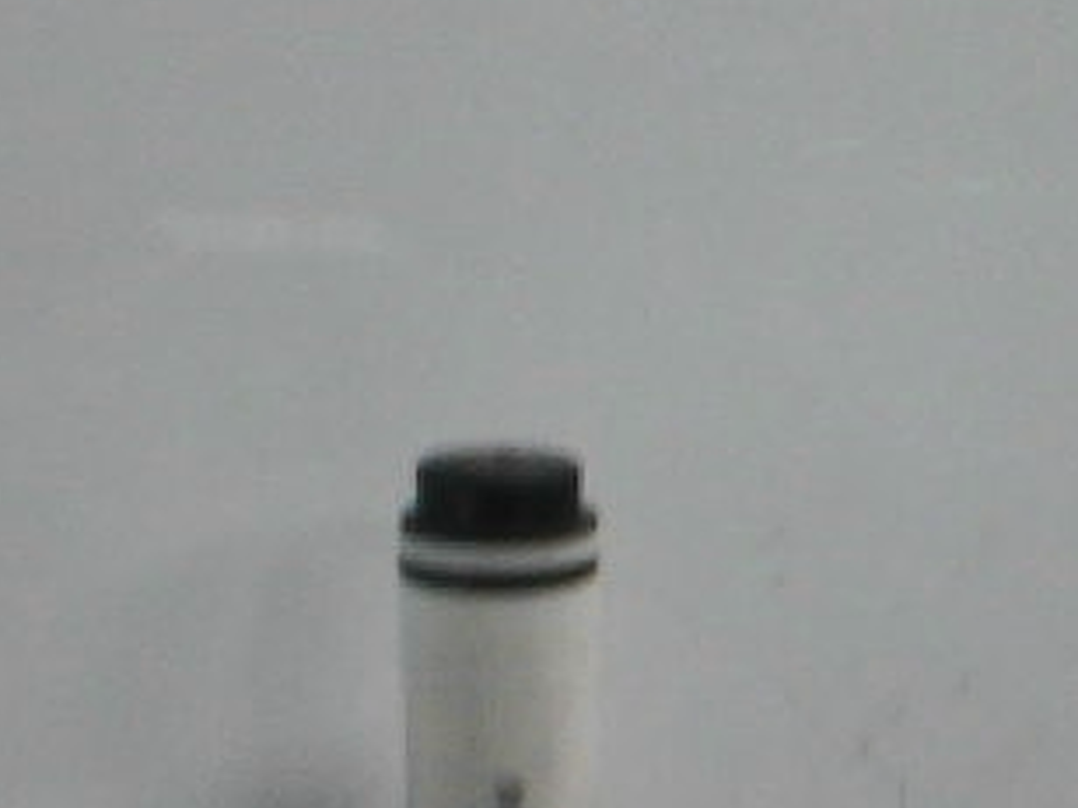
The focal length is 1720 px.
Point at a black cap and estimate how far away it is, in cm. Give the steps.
Pixel: (474, 491)
Opposite edges: (418, 493), (579, 493)
Size in the image = 579 − 418 = 161 px
Actual size ≈ 1.3 cm
Depth = focal length × actual size / size in the image = 1720 × 1.3 / 161 = 13.9 cm
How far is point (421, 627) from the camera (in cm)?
13.0
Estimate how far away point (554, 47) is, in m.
0.13
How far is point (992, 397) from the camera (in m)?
0.17
